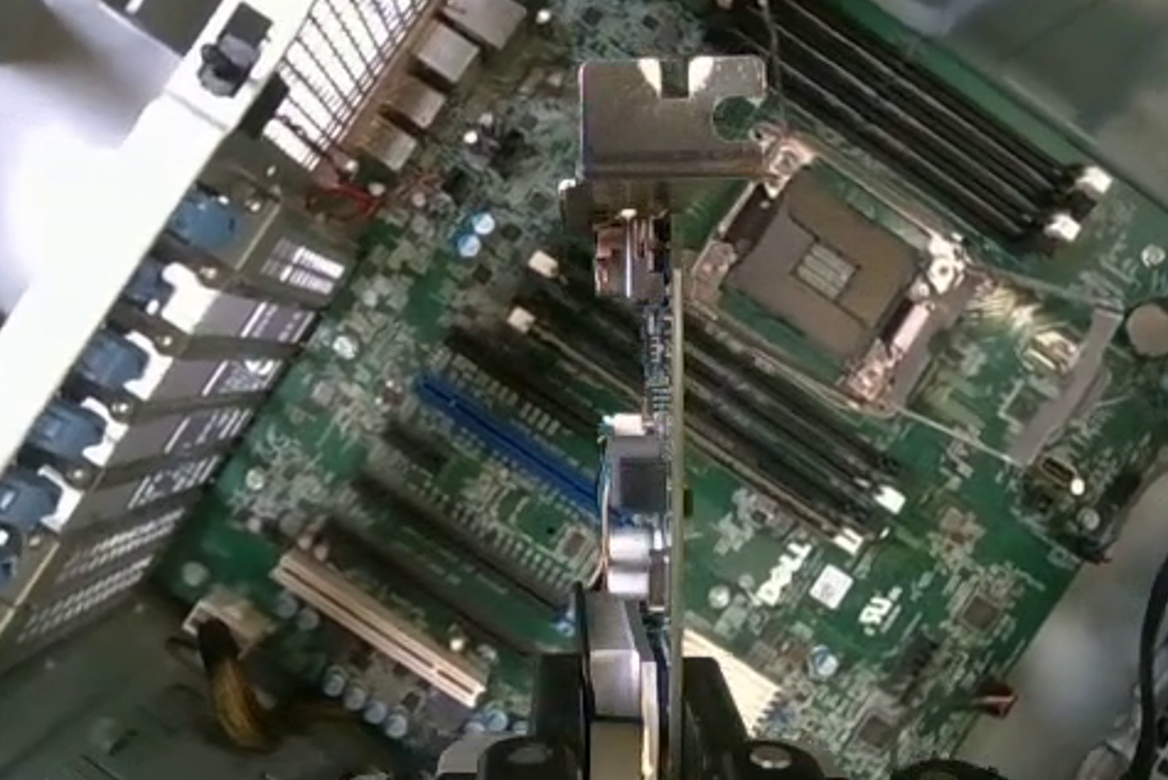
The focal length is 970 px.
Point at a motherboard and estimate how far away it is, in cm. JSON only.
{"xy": [952, 333], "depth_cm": 35.2}
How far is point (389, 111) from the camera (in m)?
0.34
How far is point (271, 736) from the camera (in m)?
0.30
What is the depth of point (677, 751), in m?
0.13
